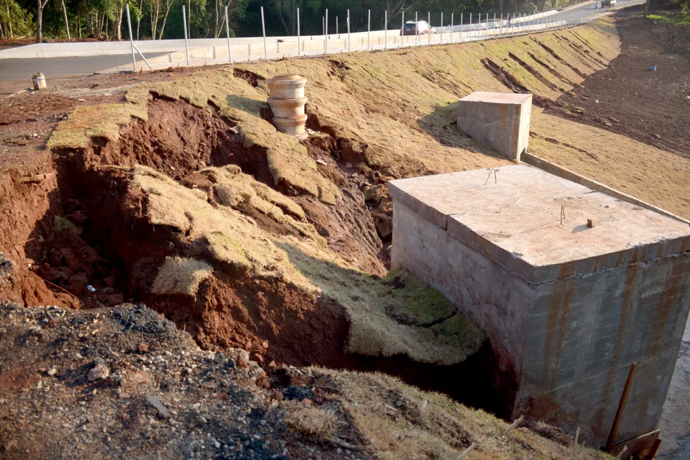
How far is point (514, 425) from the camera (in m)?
6.64
